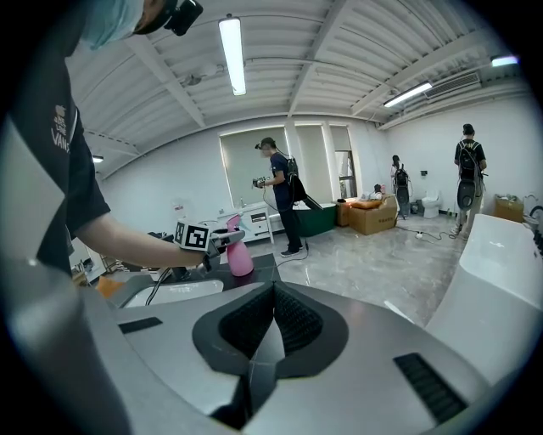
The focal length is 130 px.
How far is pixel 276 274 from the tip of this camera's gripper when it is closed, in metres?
0.346

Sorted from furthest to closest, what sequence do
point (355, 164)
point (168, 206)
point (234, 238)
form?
point (355, 164)
point (168, 206)
point (234, 238)

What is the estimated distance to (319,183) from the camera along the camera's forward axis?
3.119 m

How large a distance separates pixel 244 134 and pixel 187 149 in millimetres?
1405

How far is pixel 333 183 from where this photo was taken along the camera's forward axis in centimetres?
311.9

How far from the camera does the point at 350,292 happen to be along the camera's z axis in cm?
103.8

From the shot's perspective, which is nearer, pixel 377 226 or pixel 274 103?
pixel 377 226

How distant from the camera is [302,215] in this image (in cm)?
243.2

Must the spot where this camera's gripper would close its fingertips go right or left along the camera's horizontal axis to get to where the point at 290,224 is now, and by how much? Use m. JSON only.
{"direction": "right", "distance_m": 0.262}

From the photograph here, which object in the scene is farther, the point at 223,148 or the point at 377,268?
the point at 223,148

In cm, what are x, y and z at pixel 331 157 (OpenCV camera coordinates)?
(149.3, -152.5, 294.0)

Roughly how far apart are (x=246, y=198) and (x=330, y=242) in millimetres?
2056

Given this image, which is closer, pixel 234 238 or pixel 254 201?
pixel 234 238

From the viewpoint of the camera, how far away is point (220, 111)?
212.4 centimetres

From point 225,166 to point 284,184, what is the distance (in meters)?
1.806

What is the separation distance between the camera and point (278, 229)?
2.977 m

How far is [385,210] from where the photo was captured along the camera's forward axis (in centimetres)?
188.2

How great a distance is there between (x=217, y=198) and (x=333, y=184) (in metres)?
2.910

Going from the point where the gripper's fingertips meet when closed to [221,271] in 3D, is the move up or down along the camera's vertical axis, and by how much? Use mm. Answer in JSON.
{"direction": "down", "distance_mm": 177}

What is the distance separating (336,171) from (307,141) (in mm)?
1055

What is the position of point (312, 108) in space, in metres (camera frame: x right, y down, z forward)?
(0.933, -2.558, 2.404)

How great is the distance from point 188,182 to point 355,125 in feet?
15.231

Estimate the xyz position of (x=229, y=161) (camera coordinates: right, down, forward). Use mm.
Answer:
(-1012, -1289, 2764)

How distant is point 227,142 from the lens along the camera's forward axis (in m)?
2.667

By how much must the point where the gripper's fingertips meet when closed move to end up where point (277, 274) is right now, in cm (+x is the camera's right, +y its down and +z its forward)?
(2.1, 14.6, 31.3)

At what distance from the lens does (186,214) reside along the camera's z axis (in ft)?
8.894

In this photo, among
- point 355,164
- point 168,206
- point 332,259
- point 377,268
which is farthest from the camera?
point 355,164
